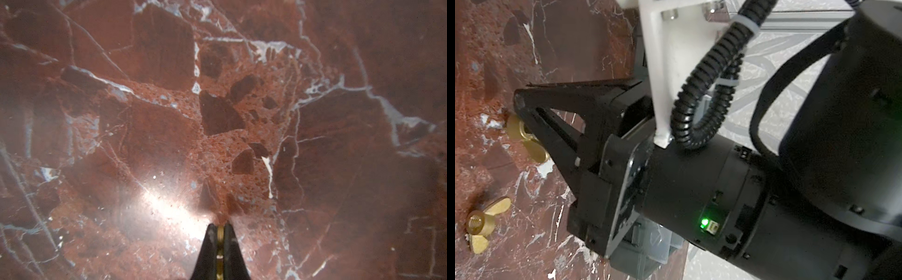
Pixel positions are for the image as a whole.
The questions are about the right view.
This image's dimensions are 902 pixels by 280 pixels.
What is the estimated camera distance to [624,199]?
0.475ft

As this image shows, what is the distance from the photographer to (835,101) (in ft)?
0.389

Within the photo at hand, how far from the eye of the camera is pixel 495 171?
197mm

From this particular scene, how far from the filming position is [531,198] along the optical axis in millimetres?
234

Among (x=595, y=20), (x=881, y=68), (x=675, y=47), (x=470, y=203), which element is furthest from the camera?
(x=595, y=20)

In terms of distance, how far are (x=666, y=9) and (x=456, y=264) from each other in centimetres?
18.8

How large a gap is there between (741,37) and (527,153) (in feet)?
0.574

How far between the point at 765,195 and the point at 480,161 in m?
0.171

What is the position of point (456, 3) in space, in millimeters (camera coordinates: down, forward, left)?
(-71, 162, 123)

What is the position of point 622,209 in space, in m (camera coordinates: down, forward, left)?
(0.032, 0.149, 0.028)

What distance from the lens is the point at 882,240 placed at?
14.4 centimetres

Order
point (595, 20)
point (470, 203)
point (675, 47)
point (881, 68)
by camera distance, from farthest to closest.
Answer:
point (595, 20), point (470, 203), point (675, 47), point (881, 68)

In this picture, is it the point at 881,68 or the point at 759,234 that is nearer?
the point at 881,68

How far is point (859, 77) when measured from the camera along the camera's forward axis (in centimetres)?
11.0

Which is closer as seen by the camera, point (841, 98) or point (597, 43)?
point (841, 98)

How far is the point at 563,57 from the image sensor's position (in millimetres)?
250

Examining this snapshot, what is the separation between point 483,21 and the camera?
17.9 cm

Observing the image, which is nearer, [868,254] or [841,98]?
[841,98]

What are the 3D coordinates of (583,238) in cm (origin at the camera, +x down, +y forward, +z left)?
(4.8, 15.5, 5.0)

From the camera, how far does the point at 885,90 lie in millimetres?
105

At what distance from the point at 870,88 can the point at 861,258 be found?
0.074m

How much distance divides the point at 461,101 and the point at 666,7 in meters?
0.132

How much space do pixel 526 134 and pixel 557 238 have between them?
108 millimetres
